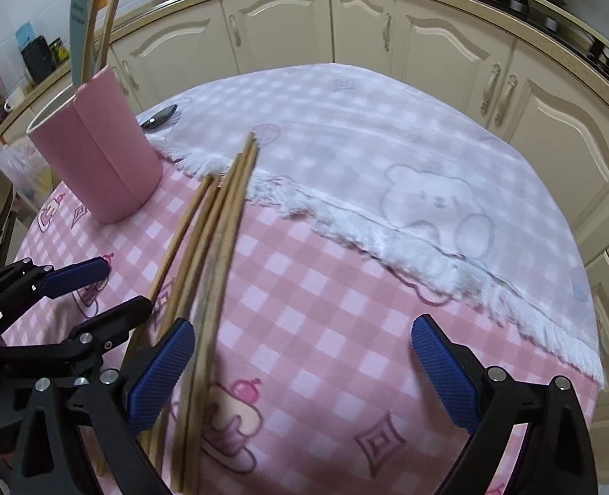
What distance separates the white cloth located at x=390, y=159 from the camera, in centimetres? Number only. 18.2
If you measured from the camera, would the metal spoon located at x=160, y=117 or the pink holder located at x=98, y=159 be closer? pink holder
Let me check the distance from the pink holder located at x=98, y=159 to the metal spoon located at x=160, y=117. I need it in centimetres. Number only. 13.4
How far does the white cloth located at x=390, y=159 sit from the surface at x=241, y=301, in centimetres? Number only. 13.8
For this image, determine the depth of the surface at x=414, y=253. I need it in centimetres. Number only. 14.3
